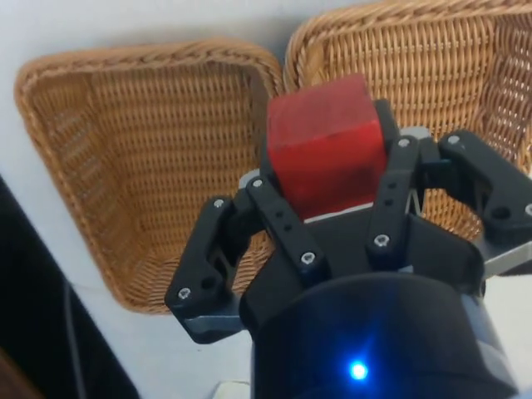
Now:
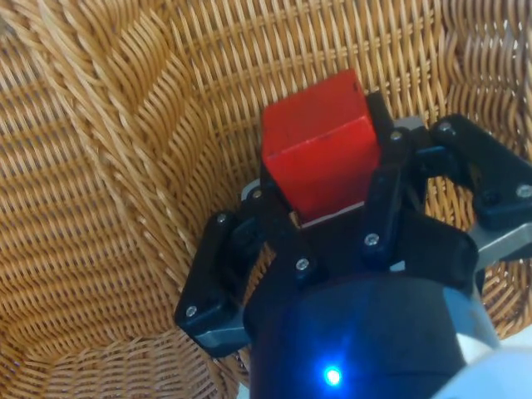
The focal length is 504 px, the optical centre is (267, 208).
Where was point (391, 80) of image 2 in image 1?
[449, 104]
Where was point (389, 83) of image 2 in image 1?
[447, 105]
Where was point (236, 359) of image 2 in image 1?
hidden
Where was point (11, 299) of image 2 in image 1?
[153, 212]
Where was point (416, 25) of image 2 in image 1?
[472, 75]
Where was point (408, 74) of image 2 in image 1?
[460, 101]
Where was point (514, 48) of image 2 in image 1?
[529, 103]
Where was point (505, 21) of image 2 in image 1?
[527, 87]
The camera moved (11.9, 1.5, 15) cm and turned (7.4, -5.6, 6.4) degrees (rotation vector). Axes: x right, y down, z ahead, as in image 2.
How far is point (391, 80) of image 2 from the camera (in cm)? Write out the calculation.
Match in image 1: (449, 104)
Lens distortion: small
With the camera's turn undone = (449, 104) rotated by (-7.4, 5.6, -6.4) degrees = (493, 145)
Disparity in x = 493 - 391 = 102 px
Pixels from centre = 493 - 267 = 226 px
Depth = (focal length * move right - pixels from centre * move ahead) / disparity = (504 * 11.9 - 226 * 15) / 102 = (5997.6 - 3390) / 102 = 2607.6 / 102 = 25.6 cm
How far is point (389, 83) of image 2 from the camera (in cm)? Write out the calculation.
Match in image 1: (447, 105)
Lens distortion: small
With the camera's turn undone = (447, 105) rotated by (-7.4, 5.6, -6.4) degrees = (491, 146)
Disparity in x = 491 - 389 = 102 px
Pixels from centre = 491 - 267 = 224 px
Depth = (focal length * move right - pixels from centre * move ahead) / disparity = (504 * 11.9 - 224 * 15) / 102 = (5997.6 - 3360) / 102 = 2637.6 / 102 = 25.9 cm
